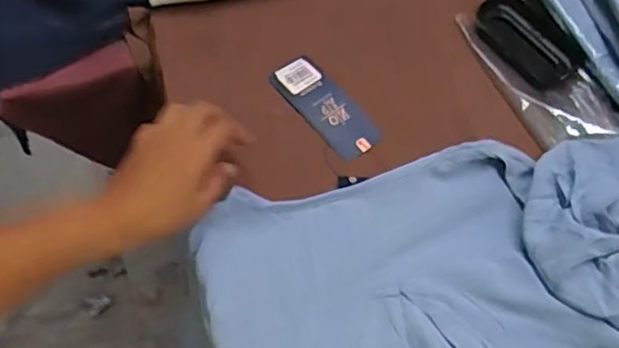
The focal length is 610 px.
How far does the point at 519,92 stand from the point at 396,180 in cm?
15.7

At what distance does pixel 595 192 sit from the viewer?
1.708 ft

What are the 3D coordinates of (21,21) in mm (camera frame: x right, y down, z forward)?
(-301, -159, 634)

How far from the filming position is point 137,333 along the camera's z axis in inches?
53.09

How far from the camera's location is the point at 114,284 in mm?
1397

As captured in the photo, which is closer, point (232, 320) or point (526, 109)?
point (232, 320)

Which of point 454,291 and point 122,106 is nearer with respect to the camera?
point 454,291

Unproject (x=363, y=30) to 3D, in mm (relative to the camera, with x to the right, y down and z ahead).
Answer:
(58, -153, 648)

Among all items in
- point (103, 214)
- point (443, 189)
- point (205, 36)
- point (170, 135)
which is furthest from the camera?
point (205, 36)

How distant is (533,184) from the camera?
530 mm

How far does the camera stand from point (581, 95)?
61.9 cm

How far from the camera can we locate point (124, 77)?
635 millimetres

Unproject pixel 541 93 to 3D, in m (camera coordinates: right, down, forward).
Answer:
(0.232, -0.080, 0.606)

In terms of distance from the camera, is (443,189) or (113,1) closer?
(443,189)

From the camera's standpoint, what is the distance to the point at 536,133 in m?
0.590

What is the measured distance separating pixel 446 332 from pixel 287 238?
0.151 meters

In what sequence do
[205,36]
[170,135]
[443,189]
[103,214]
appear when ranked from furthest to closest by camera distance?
[205,36], [443,189], [170,135], [103,214]

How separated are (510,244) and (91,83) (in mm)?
443

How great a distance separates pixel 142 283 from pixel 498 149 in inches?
41.25

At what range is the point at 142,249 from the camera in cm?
139.2

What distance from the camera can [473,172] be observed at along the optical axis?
550 mm

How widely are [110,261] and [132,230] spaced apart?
3.142 ft

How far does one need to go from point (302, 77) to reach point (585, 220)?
292 mm
